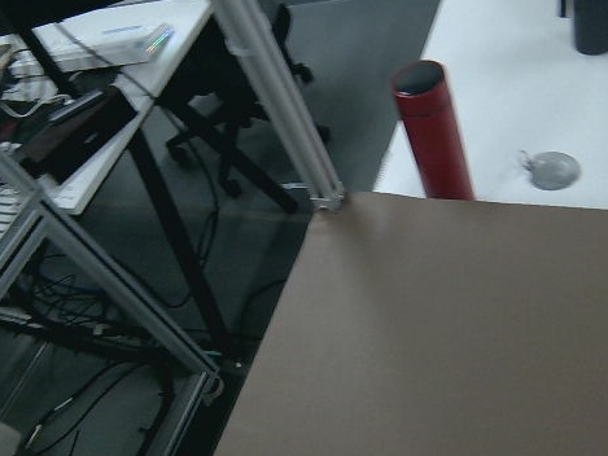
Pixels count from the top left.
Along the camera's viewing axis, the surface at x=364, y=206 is 0.7 m out.
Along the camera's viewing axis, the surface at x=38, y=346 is 1.9 m out.
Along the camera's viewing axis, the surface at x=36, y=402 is 1.7 m out.
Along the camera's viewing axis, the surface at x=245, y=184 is 2.1 m out.
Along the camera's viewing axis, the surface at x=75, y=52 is 1.4 m out.
